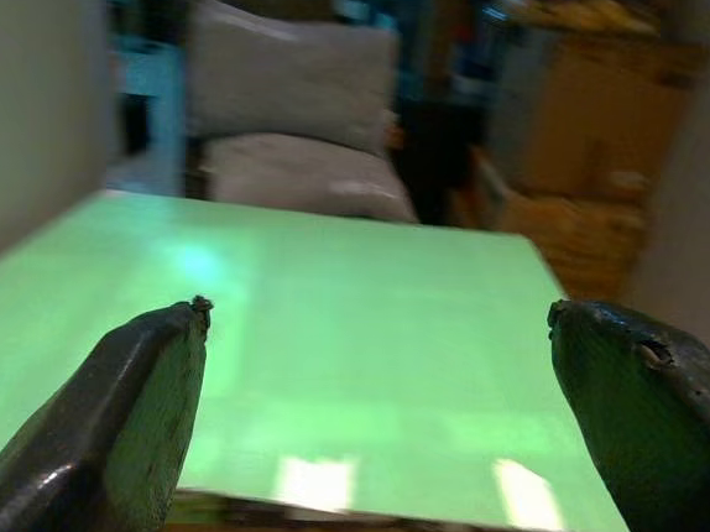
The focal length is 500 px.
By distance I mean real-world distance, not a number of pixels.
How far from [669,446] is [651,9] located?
120.7 centimetres

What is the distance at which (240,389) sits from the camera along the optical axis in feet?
1.26

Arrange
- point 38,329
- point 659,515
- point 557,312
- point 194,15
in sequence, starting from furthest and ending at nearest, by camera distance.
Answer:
point 194,15
point 38,329
point 557,312
point 659,515

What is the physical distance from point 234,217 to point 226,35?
0.36 m

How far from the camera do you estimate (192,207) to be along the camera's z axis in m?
0.81

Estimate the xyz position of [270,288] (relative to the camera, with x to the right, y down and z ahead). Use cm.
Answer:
(-8.8, 2.3, 51.8)

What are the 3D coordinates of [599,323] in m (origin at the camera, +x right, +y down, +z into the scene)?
(0.042, 0.010, 0.085)

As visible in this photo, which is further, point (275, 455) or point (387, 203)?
point (387, 203)

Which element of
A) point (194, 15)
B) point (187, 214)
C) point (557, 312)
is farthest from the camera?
point (194, 15)

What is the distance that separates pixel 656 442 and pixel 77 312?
477 millimetres

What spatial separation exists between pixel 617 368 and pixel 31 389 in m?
0.41

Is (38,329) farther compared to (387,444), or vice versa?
(38,329)

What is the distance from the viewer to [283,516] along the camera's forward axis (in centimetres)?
31.6

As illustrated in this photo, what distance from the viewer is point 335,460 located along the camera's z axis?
34.2 centimetres

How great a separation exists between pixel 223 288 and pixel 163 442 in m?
0.44

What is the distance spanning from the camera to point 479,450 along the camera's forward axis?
14.23 inches

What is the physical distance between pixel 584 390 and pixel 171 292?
45.4 centimetres

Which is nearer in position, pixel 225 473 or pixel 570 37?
pixel 225 473

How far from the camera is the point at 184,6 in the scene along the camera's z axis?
0.93 m

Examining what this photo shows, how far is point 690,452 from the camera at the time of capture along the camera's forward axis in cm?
6.5

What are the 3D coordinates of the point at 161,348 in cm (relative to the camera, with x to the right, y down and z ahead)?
(-3.0, 1.3, 7.6)

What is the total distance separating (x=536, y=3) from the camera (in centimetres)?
109.9

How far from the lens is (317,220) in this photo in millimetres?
817
